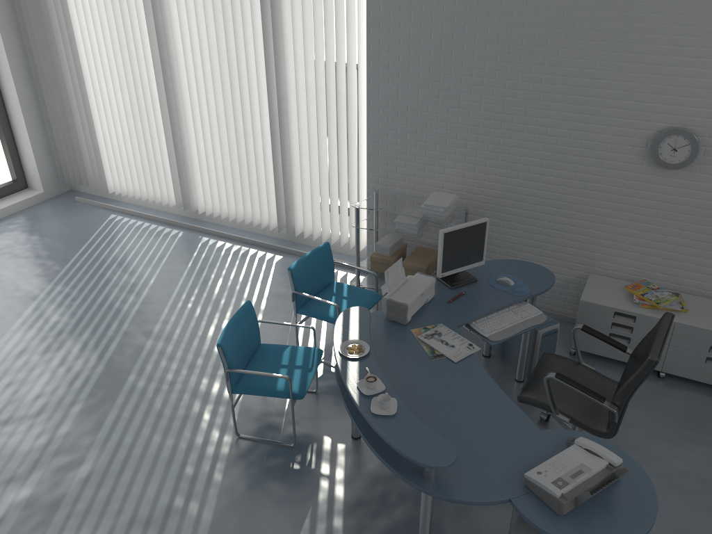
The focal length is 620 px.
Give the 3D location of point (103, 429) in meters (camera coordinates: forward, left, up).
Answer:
(3.95, 1.62, -1.04)

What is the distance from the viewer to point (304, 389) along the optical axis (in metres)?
3.67

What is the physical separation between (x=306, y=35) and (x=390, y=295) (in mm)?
2555

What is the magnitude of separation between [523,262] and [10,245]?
508 centimetres

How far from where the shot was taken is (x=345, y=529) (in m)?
3.28

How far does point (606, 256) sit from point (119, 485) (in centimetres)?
366

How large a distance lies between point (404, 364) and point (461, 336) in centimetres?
42

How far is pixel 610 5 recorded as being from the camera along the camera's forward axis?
389 centimetres

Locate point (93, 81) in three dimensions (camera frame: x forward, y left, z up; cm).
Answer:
(638, 272, 192)

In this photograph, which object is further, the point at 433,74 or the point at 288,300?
the point at 288,300

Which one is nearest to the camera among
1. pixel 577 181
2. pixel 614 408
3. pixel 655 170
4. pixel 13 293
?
pixel 614 408

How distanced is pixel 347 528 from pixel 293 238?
136 inches

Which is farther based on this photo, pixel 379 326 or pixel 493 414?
pixel 379 326

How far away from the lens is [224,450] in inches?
149

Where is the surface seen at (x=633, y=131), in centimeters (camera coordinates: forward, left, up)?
(415, -187, 91)

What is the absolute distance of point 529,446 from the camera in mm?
2763

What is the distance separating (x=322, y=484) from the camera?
3543mm

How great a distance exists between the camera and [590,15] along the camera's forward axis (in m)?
3.96

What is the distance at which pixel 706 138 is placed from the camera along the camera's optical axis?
3966 millimetres

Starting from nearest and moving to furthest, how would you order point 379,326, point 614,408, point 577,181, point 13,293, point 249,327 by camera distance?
point 614,408
point 379,326
point 249,327
point 577,181
point 13,293

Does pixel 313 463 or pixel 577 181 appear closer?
pixel 313 463

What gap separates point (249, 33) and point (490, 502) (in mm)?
4362

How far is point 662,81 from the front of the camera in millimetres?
3937
